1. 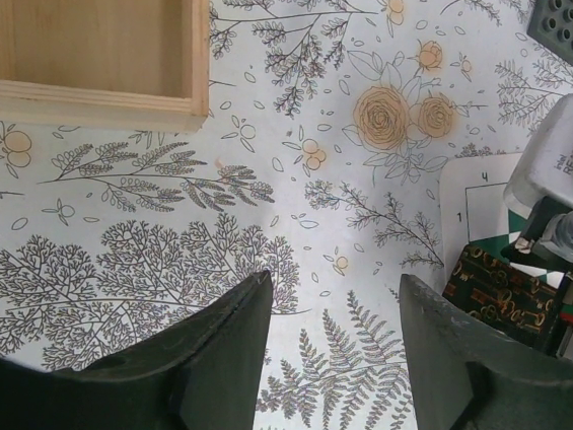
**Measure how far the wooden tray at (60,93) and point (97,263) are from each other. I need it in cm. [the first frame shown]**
About 8.9 cm.

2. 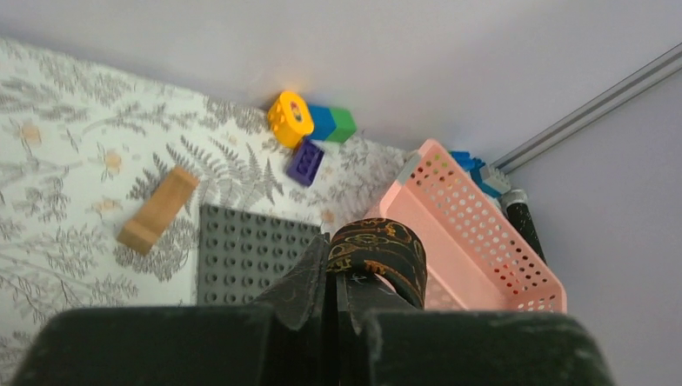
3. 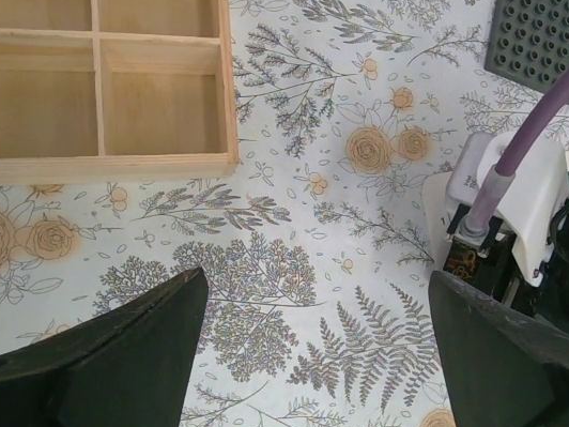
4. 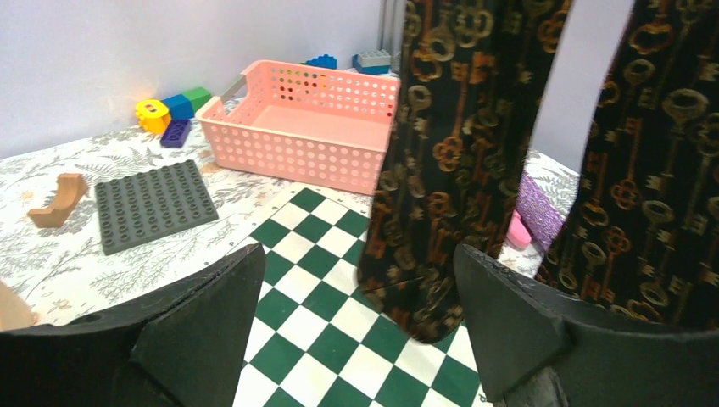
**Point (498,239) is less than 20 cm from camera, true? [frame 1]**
No.

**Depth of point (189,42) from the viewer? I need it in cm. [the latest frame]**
About 59.2 cm.

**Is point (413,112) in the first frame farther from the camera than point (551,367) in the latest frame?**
Yes.

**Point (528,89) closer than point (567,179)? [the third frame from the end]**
Yes.

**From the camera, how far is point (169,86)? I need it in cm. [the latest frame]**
About 61.2 cm.

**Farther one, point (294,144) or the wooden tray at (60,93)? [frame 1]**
Point (294,144).

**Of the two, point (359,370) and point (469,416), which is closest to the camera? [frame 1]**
Point (469,416).

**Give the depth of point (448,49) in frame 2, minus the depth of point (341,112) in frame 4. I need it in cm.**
-18.5 cm.

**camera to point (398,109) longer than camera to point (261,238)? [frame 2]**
Yes.

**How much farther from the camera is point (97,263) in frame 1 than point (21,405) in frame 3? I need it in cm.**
16.4 cm.

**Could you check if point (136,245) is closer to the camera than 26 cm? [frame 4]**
No.

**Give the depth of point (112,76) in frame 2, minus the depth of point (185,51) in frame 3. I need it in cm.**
4.9 cm.

